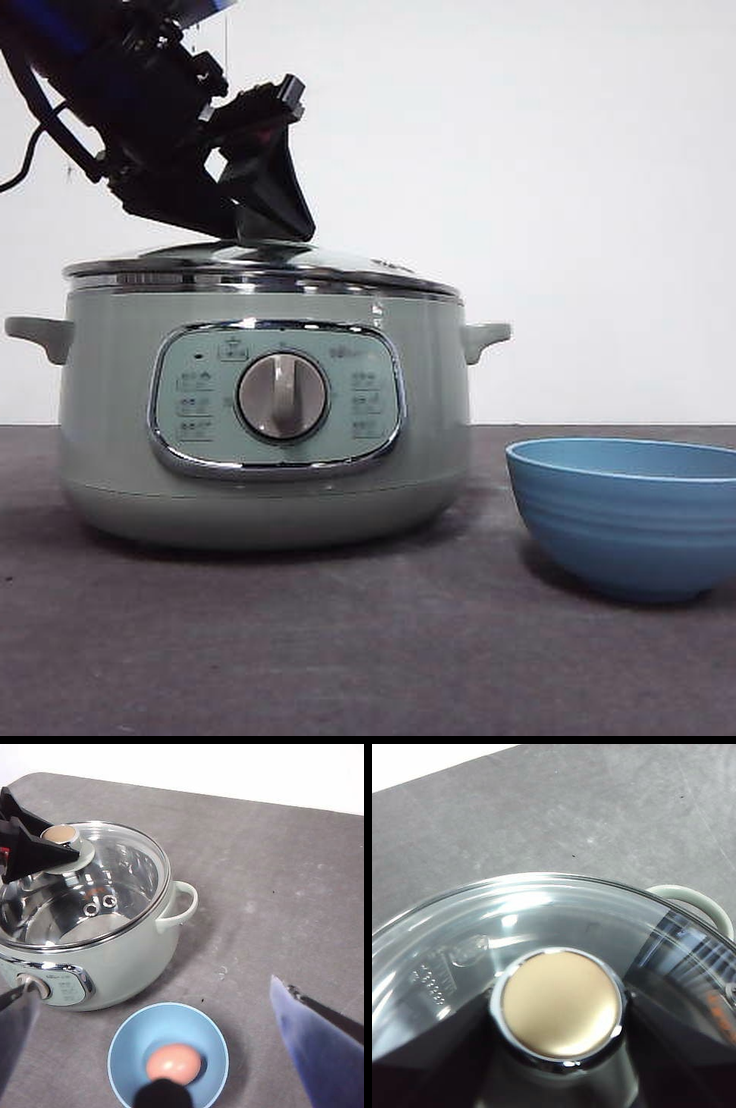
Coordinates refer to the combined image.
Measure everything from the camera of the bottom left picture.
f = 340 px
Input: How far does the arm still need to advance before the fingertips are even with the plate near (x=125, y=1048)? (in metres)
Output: ~0.181 m
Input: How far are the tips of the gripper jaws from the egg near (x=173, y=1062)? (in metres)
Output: ~0.252 m
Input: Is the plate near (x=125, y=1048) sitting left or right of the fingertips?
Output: left
